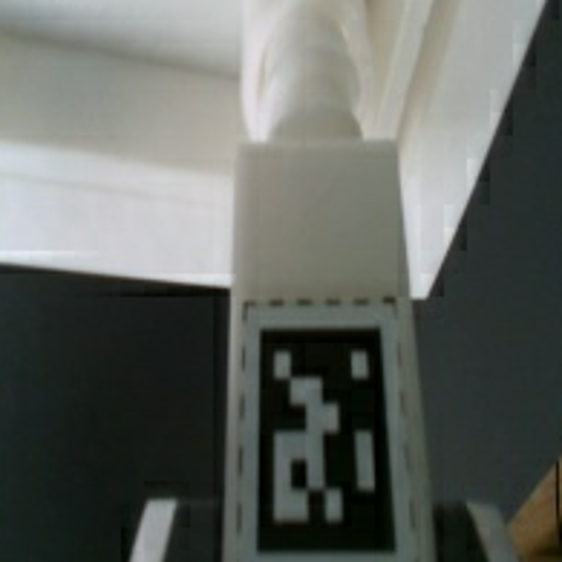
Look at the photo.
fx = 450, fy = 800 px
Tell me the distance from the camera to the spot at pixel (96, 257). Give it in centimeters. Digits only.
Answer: 14.3
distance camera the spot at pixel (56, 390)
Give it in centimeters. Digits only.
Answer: 22.2
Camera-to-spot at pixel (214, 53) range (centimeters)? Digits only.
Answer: 13.9
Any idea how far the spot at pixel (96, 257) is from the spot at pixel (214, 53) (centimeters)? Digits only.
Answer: 5.1
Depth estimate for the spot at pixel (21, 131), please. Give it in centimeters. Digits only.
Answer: 12.3
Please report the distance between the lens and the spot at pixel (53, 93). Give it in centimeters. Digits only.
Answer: 12.7
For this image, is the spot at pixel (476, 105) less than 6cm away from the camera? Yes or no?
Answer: No
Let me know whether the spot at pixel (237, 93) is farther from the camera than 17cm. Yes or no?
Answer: No
